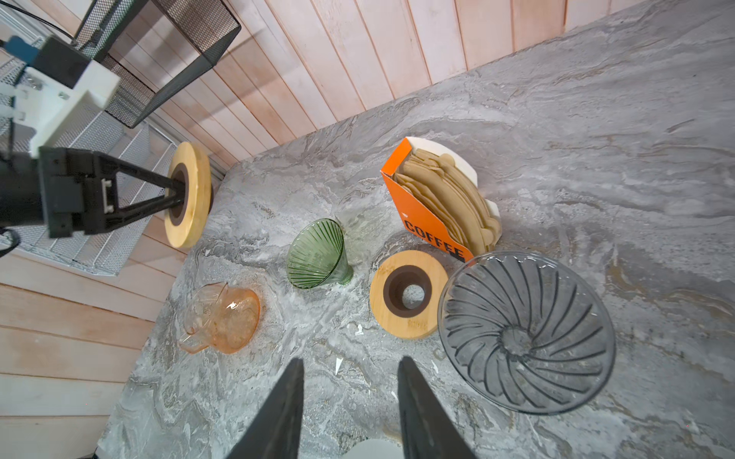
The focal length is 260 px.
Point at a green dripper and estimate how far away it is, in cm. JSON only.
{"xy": [316, 254], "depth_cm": 38.5}
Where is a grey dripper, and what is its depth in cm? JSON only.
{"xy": [524, 334], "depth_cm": 24.0}
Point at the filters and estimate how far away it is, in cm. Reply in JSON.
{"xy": [445, 198], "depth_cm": 28.3}
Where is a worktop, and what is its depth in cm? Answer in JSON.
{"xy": [596, 159], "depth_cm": 29.1}
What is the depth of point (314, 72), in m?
0.537
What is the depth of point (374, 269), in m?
0.375
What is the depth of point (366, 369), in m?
0.315
